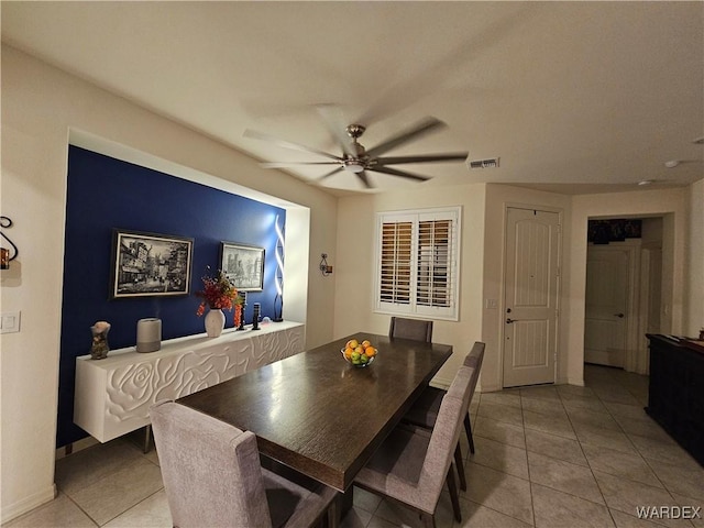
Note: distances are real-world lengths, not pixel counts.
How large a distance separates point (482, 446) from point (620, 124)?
9.10 ft

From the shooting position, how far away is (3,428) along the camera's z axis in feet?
5.35

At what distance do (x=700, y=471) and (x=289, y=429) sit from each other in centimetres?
324

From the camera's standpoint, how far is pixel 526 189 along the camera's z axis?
387 cm

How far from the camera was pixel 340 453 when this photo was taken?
45.2 inches

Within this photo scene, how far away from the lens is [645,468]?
7.46 feet

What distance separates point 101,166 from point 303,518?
9.13ft

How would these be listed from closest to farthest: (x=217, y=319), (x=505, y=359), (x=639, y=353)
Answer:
(x=217, y=319), (x=505, y=359), (x=639, y=353)

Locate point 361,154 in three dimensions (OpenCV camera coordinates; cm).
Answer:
(6, -75, 200)

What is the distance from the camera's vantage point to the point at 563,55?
59.7 inches

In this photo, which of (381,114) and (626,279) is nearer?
(381,114)

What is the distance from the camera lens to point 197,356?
2.54m

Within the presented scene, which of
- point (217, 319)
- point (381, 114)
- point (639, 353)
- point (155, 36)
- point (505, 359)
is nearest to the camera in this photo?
point (155, 36)

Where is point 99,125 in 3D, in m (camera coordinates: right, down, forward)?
(-1.73, -0.94, 2.00)

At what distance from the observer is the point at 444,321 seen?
3.90m

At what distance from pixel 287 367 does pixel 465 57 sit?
2192 millimetres

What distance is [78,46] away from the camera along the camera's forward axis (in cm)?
160

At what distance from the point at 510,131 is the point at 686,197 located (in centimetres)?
300

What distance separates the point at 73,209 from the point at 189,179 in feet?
3.16

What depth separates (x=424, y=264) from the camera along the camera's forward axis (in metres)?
4.07

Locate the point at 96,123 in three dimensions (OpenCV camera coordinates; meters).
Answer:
(-1.73, -0.95, 1.98)

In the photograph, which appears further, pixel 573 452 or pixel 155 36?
pixel 573 452
